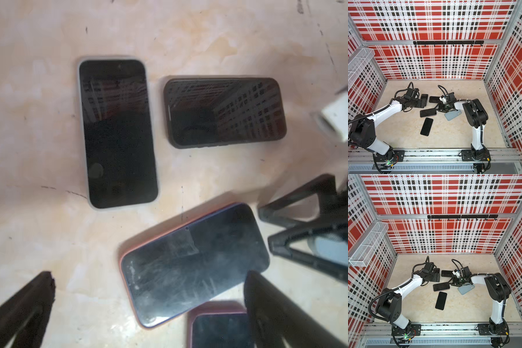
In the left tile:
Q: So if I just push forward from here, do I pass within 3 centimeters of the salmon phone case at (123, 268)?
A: No.
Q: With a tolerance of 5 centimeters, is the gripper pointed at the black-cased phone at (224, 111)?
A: No.
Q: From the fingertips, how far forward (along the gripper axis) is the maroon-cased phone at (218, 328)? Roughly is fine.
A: Something like 5 centimeters.
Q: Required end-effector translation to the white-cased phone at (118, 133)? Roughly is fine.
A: Move 3 centimeters to the left, 3 centimeters up and 14 centimeters forward.
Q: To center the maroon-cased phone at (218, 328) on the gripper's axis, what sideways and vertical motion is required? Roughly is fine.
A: About 7 centimeters to the right and 14 centimeters down.
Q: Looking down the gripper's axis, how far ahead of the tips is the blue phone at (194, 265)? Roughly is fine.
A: 8 centimeters or so.
